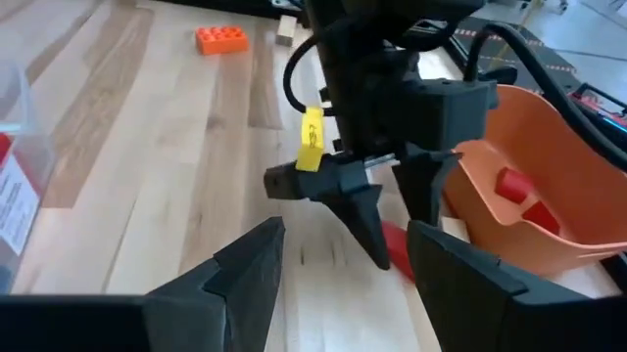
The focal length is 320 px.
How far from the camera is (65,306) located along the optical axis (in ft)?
0.112

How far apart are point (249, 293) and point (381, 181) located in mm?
280

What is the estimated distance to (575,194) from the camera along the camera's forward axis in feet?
1.069

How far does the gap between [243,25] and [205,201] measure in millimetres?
355

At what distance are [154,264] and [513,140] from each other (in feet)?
1.350

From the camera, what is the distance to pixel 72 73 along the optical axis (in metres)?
0.353

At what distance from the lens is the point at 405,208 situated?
0.318 metres

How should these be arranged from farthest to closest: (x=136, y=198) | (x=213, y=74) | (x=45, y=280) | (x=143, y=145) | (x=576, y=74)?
(x=576, y=74) > (x=213, y=74) > (x=143, y=145) > (x=136, y=198) > (x=45, y=280)

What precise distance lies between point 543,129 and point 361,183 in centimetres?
27.5

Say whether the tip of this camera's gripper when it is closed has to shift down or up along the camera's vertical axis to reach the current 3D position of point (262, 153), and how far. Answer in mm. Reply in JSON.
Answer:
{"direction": "up", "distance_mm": 45}

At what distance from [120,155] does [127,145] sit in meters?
0.015

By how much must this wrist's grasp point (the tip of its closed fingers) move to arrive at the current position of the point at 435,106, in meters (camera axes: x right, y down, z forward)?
(0.054, -0.059, 0.067)

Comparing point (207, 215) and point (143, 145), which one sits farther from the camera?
point (143, 145)

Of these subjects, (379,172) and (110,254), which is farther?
(379,172)

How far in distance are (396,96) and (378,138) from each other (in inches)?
1.24

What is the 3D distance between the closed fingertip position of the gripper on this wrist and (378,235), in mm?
132

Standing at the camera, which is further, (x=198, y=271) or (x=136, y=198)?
(x=136, y=198)

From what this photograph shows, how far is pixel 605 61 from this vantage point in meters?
3.175

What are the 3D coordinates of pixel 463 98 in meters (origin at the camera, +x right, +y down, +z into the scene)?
(0.080, -0.044, 0.174)

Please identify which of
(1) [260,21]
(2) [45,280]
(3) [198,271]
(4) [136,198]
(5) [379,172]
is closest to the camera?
(3) [198,271]

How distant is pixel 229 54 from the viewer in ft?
1.462

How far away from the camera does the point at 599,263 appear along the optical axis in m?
0.320

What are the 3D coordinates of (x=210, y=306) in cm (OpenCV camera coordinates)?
(-1.8, 2.1, 5.3)

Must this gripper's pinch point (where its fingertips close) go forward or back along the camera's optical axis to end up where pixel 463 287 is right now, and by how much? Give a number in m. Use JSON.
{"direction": "back", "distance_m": 0.036}

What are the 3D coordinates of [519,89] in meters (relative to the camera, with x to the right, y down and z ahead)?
(0.234, -0.104, 0.367)

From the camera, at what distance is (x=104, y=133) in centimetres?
30.6

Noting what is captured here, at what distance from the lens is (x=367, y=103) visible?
215 mm
